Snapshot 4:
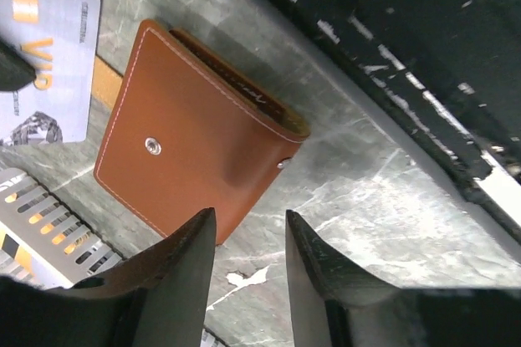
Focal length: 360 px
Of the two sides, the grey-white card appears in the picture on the left.
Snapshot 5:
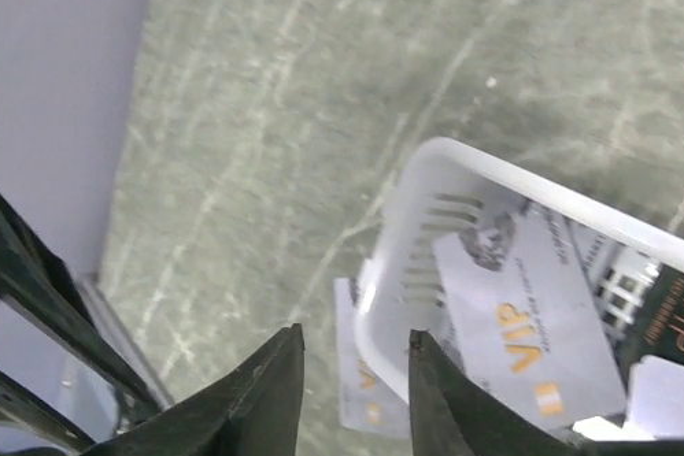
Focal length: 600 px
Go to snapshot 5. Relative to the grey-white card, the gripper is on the left.
